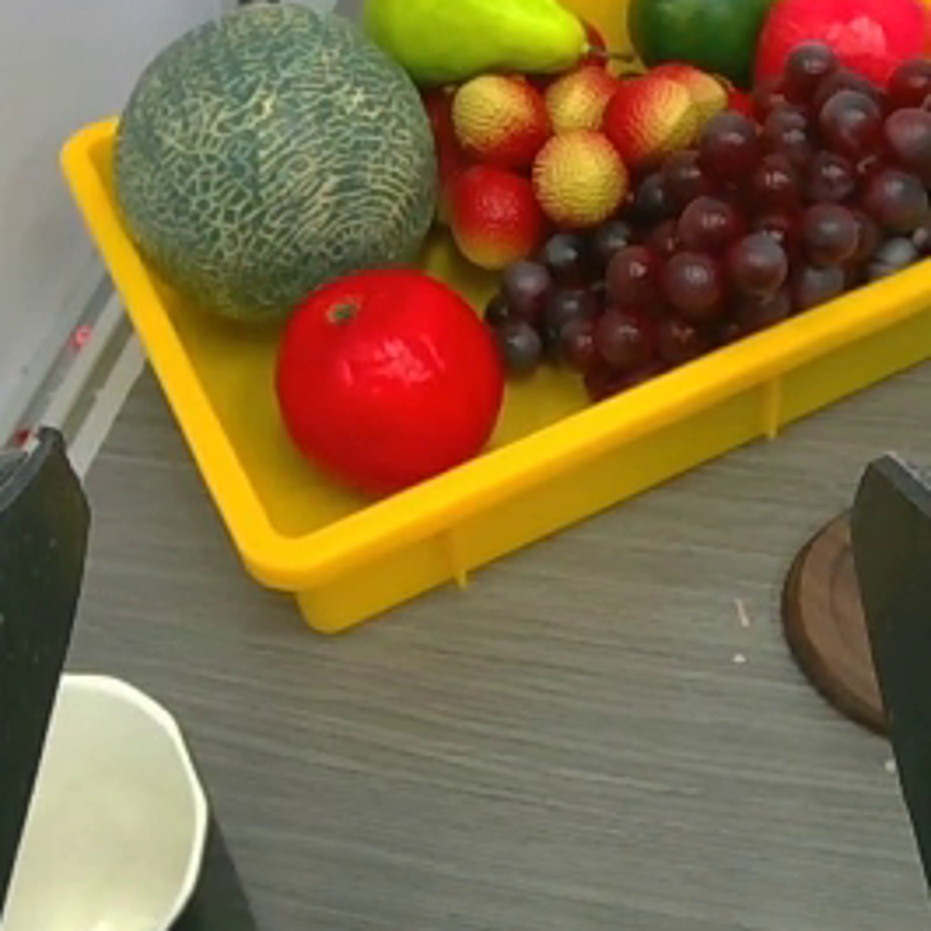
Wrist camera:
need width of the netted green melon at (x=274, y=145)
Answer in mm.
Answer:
112
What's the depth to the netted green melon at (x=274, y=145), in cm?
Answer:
46.5
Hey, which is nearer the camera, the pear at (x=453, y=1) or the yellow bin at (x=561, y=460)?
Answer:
yellow bin
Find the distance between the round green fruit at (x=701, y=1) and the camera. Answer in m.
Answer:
0.579
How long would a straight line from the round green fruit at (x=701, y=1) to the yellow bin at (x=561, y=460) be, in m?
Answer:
0.242
